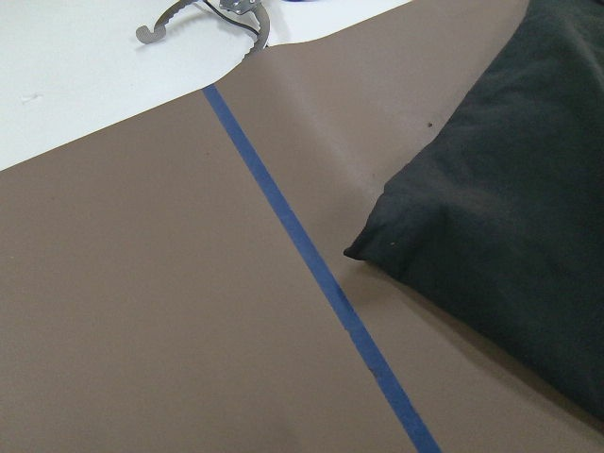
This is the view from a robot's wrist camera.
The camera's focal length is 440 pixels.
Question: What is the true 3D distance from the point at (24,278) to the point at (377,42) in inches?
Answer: 11.9 inches

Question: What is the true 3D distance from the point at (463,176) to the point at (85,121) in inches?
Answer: 15.3 inches

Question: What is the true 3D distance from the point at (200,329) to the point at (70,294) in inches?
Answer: 3.3 inches

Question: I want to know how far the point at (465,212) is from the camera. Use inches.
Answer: 9.8 inches

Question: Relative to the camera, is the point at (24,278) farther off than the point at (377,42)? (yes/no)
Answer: no

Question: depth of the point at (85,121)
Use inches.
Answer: 18.2 inches

